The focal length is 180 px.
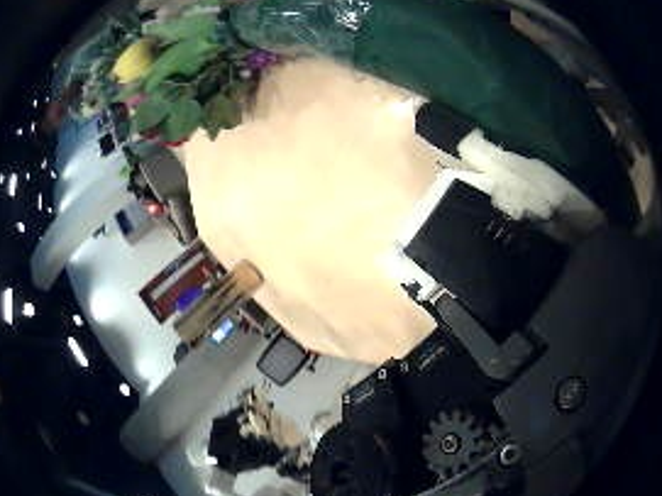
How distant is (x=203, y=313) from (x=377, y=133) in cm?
53.2

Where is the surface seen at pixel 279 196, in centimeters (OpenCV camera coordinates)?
(-9.0, -9.1, 31.4)

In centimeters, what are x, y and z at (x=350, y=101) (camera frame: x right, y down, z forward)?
(1.9, -14.5, 15.3)

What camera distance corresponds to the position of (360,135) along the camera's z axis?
0.172 meters

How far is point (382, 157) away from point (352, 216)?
0.090m

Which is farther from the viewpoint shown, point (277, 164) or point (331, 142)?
point (277, 164)

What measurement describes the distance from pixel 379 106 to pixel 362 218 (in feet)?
0.439

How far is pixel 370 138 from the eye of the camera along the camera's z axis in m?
0.169

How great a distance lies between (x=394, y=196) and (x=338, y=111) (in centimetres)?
10.9

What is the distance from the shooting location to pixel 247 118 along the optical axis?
0.780 ft

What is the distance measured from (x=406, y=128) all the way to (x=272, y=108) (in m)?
0.177

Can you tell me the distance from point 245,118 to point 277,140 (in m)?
0.079

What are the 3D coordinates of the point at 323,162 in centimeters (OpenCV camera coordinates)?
(-0.9, -10.7, 21.9)

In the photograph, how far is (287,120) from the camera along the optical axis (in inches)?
8.16

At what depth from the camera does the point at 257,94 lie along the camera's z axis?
199 mm

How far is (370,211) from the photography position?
0.225 metres

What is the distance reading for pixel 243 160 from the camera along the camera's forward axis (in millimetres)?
310

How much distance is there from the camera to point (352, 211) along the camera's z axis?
24.2 cm

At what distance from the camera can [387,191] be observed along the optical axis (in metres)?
0.196
